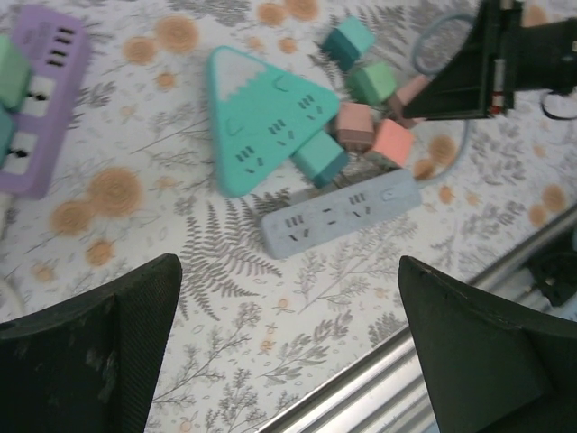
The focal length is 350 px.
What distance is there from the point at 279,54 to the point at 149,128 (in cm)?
16.3

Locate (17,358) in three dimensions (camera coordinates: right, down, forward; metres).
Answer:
(-0.047, 0.025, 0.061)

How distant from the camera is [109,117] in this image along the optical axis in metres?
0.327

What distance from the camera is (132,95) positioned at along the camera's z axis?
0.336 metres

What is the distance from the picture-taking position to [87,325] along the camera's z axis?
8.1 cm

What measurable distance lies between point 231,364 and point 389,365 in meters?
0.167

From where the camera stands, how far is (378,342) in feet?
1.212

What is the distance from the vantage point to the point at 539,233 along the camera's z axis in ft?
1.485

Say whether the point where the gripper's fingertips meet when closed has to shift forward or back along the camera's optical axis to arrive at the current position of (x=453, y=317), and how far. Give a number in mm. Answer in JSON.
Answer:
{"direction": "back", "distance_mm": 52}

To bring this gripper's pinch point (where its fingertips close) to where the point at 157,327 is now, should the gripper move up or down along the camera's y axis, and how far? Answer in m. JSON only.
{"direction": "down", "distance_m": 0.020}

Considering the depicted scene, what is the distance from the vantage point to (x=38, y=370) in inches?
2.60

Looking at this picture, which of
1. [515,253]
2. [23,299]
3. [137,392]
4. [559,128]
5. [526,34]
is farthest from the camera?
[559,128]

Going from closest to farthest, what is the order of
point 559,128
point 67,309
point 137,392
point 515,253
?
point 67,309
point 137,392
point 515,253
point 559,128

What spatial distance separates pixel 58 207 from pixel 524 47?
432mm

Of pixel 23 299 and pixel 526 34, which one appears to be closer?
pixel 23 299

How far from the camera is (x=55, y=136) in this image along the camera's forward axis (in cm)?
29.5

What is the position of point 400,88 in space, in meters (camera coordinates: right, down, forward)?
(0.129, -0.143, 0.392)

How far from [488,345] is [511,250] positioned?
1.398 ft

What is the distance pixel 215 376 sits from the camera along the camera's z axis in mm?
321

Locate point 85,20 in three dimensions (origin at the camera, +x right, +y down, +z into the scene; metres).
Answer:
(-0.191, -0.188, 0.333)

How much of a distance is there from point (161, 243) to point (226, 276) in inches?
2.65

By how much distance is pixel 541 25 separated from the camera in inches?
12.16

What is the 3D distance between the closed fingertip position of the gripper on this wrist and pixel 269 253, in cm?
20.1

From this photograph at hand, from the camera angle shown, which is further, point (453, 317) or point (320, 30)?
point (320, 30)

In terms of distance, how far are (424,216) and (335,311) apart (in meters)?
0.153

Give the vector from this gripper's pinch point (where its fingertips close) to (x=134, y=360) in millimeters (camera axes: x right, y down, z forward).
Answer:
(-47, 24, -43)

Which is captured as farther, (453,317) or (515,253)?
(515,253)
